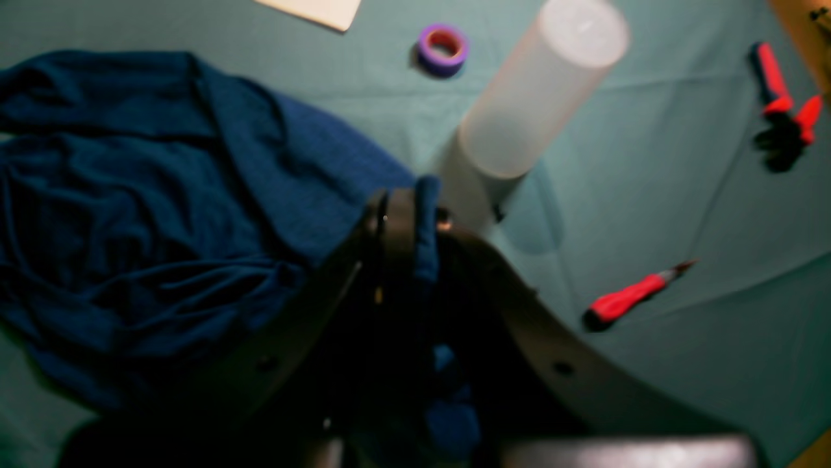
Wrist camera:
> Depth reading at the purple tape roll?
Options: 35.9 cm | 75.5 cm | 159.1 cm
35.9 cm
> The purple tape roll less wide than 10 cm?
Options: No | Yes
Yes
